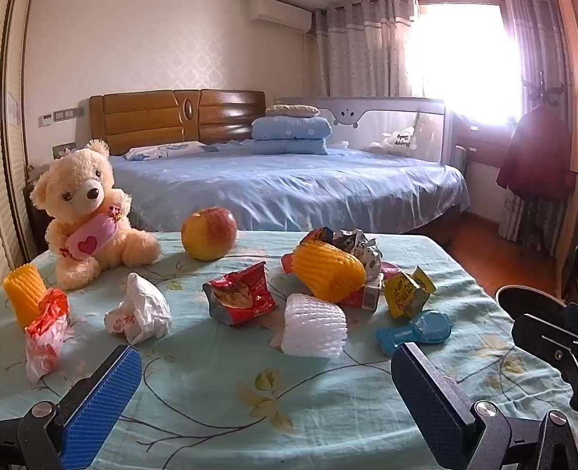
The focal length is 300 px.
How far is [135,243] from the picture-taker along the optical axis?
0.436 meters

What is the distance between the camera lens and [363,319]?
0.333m

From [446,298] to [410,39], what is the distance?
9.685ft

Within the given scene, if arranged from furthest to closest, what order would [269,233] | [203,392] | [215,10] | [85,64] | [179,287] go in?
[215,10], [85,64], [269,233], [179,287], [203,392]

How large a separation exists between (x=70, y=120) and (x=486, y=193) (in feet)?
11.535

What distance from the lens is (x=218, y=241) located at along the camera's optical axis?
1.500ft

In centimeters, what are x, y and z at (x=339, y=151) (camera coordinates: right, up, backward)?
(39.2, 63.4, -223.3)

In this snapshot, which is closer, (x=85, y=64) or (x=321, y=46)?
(x=85, y=64)

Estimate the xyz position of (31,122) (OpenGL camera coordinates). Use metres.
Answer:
(-1.918, 0.920, -1.564)

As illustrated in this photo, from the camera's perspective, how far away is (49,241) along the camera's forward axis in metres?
0.357

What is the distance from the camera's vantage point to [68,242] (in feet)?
1.177

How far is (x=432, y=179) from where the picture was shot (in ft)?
4.536

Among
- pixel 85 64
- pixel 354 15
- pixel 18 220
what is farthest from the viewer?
pixel 354 15

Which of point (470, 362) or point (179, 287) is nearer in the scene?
point (470, 362)

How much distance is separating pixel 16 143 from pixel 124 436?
7.048ft

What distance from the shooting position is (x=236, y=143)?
259.8cm

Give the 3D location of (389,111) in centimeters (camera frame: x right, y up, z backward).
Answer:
(76.9, 94.3, -208.9)

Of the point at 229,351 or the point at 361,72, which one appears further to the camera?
the point at 361,72

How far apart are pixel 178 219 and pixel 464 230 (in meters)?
2.210

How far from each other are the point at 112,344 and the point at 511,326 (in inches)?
18.76

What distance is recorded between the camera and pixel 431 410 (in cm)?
7.3

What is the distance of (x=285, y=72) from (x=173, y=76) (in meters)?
1.327

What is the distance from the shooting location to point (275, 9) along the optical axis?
2606 mm
